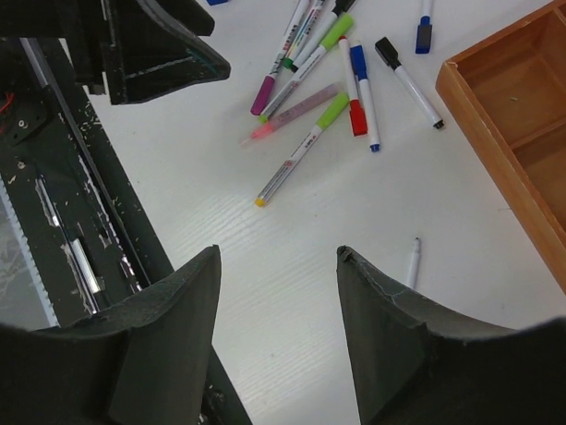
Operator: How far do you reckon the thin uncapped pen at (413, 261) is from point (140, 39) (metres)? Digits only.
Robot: 0.273
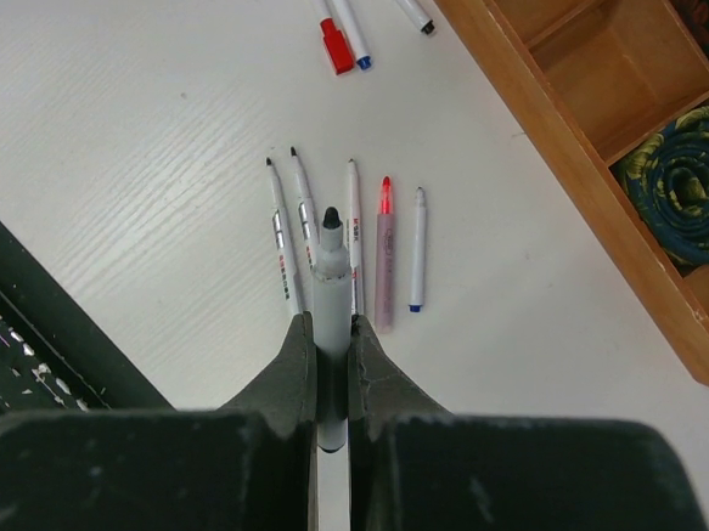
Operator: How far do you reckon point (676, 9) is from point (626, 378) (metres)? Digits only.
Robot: 0.236
